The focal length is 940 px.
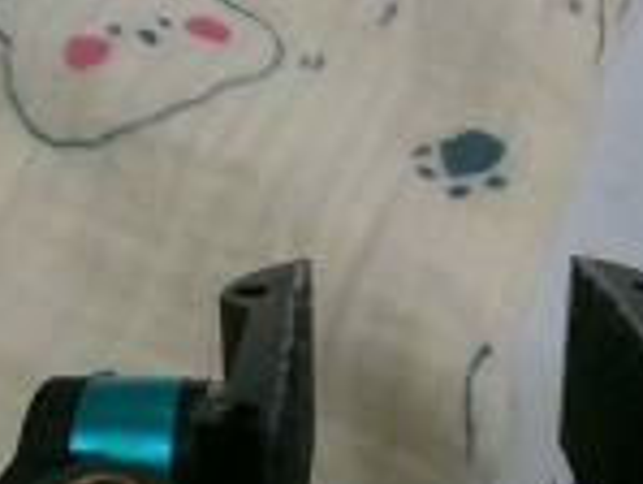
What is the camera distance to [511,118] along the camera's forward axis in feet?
0.546

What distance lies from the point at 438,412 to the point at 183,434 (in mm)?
64

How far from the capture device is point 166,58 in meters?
0.174

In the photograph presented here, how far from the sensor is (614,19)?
0.600 ft

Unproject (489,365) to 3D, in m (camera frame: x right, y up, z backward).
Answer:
(0.025, -0.018, -0.137)

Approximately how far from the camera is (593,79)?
173mm

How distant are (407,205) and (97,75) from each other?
61 mm

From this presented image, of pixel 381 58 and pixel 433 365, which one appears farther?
pixel 381 58

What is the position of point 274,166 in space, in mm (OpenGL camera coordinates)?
(-8, 12, -159)

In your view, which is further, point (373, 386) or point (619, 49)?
point (619, 49)

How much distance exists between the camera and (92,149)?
0.161 metres

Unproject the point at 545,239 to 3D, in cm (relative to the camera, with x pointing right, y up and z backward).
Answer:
(3.6, 0.0, -15.1)

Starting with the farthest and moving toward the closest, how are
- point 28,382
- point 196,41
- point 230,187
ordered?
1. point 196,41
2. point 230,187
3. point 28,382

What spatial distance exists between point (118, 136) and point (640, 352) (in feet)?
0.341

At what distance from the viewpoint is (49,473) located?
0.070 m

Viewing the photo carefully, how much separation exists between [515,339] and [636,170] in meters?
0.041

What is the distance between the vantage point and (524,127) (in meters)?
0.165

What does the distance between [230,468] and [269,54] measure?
4.61 inches

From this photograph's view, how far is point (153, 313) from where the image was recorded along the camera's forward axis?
0.141 metres

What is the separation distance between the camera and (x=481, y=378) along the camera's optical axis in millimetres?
135

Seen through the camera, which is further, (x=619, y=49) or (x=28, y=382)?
(x=619, y=49)

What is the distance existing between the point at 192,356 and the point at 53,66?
67mm

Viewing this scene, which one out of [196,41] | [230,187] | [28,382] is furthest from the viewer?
[196,41]
